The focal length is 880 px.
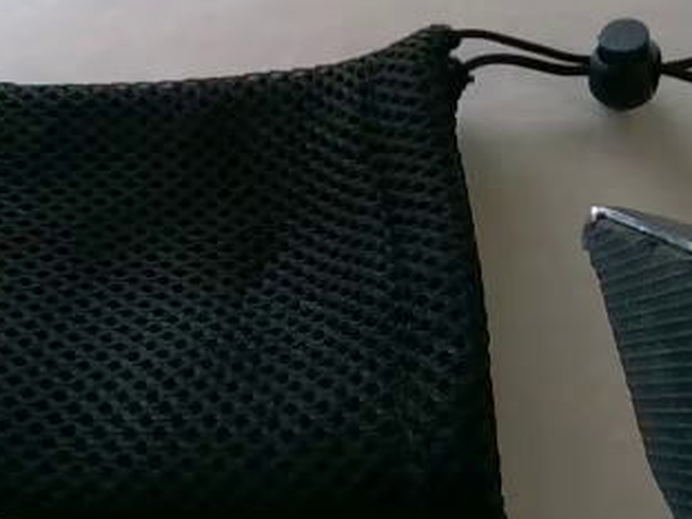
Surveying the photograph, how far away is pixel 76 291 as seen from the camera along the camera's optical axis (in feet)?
0.497

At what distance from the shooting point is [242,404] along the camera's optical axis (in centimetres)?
13.6

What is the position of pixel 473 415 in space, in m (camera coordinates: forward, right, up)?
(0.131, 0.018, -0.022)

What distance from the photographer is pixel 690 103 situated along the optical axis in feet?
0.607

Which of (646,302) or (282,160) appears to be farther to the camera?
(282,160)

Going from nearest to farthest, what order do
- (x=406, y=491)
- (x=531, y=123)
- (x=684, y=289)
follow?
1. (x=684, y=289)
2. (x=406, y=491)
3. (x=531, y=123)

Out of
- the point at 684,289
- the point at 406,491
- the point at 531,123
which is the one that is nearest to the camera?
the point at 684,289

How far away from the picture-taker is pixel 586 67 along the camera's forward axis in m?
0.186

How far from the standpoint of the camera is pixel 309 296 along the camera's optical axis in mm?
149

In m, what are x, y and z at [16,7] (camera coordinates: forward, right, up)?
(0.205, -0.081, 0.062)

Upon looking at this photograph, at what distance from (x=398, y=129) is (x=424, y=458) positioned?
0.061 m

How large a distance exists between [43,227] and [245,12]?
0.249 ft

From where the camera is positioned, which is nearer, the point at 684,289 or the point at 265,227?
the point at 684,289

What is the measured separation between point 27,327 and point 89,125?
4.2 cm

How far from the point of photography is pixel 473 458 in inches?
5.02

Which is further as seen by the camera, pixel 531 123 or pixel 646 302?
pixel 531 123

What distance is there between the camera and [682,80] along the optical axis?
18.7cm

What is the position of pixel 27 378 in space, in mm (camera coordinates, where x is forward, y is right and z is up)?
(142, -52, -20)

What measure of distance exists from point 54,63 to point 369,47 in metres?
0.073

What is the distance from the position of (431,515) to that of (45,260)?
80 mm

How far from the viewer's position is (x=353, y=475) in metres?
0.129

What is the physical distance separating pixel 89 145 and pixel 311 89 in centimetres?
4.4

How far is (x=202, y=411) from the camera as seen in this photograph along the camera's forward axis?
0.447 ft
